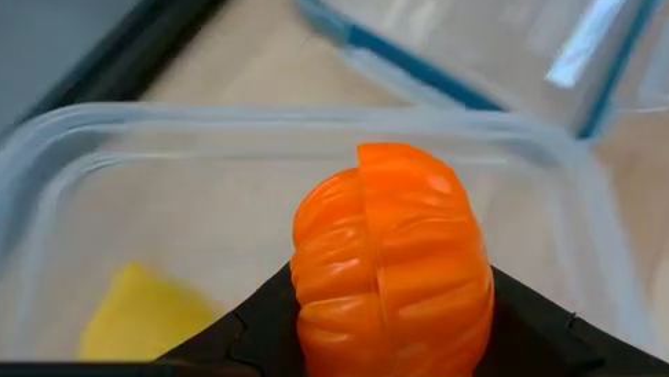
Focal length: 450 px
Is the orange ribbed toy pumpkin at 393,297 nearer to the camera than the point at 526,43, or the other way round? Reply in plain English. -> The orange ribbed toy pumpkin at 393,297 is closer.
Is the point at 487,282 nearer to the camera than the point at 215,132, or the other way round? Reply in plain English. -> The point at 487,282 is closer.
Is the point at 337,189 nearer to the camera than the point at 64,302, or the other way round? Reply in plain English. -> The point at 337,189 is closer.
What's the depth of the point at 541,284 in this frame? (in cm) Reply in plain English. -> The camera is 18.3 centimetres from the point at 541,284.
